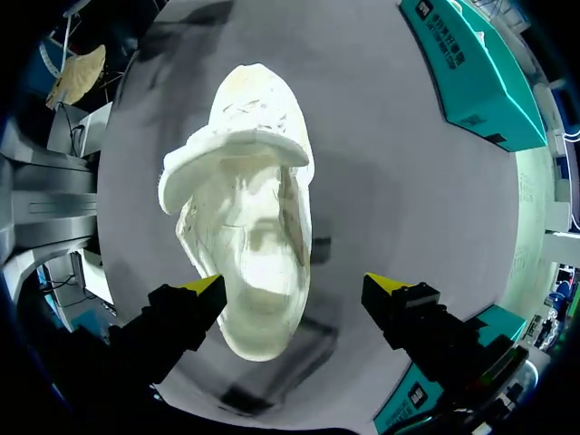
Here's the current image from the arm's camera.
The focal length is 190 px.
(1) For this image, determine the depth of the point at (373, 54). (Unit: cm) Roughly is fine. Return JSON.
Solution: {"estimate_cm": 22}
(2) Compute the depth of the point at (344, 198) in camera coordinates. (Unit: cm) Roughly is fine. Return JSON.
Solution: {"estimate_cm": 22}
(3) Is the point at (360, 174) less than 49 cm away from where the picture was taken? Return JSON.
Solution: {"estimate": true}
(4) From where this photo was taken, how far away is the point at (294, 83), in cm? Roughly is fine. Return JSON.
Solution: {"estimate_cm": 22}
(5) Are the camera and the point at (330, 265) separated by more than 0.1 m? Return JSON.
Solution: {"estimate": true}
